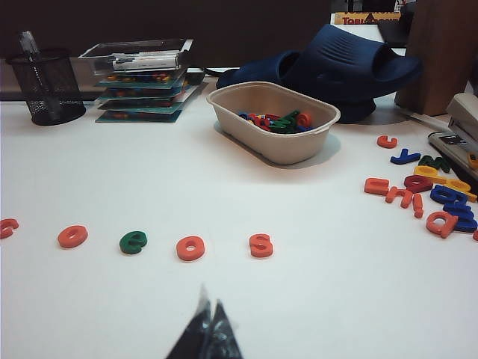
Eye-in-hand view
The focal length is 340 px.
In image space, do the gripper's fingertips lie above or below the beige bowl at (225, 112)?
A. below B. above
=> A
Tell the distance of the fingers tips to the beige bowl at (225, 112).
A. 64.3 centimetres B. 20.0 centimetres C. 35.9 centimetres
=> C
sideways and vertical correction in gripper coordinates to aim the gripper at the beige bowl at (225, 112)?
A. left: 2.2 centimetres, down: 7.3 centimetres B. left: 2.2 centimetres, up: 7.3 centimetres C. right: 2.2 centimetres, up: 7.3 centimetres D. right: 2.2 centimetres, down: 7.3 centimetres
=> A
